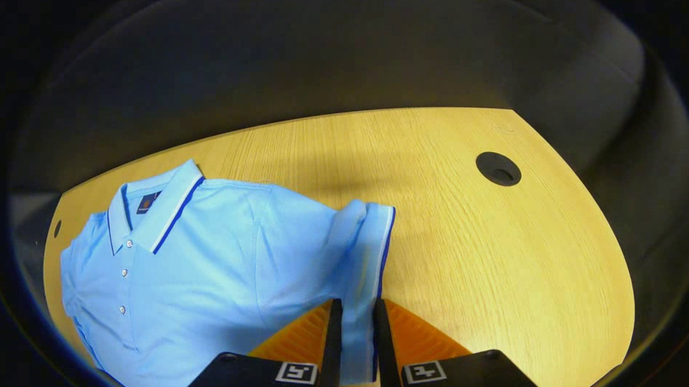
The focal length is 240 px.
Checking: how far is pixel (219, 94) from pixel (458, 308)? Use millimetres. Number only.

338

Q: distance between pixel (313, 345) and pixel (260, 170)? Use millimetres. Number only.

208

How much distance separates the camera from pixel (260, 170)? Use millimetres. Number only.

246

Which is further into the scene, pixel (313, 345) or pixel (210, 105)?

pixel (210, 105)

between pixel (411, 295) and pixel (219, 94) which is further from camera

pixel (219, 94)

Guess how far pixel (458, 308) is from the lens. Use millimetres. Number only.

143

